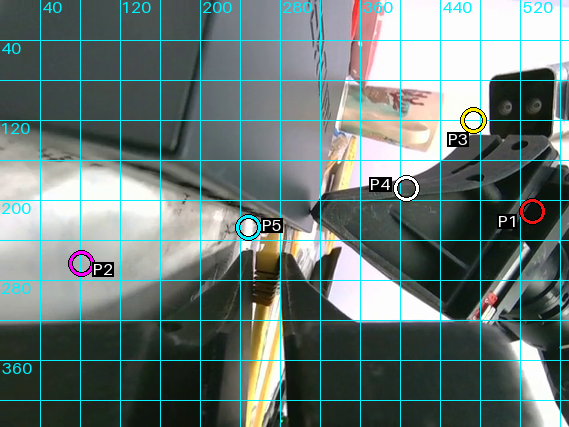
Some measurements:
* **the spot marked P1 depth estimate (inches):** 7
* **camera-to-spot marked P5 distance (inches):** 7
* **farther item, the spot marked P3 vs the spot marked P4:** spot marked P3
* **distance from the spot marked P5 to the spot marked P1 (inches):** 6
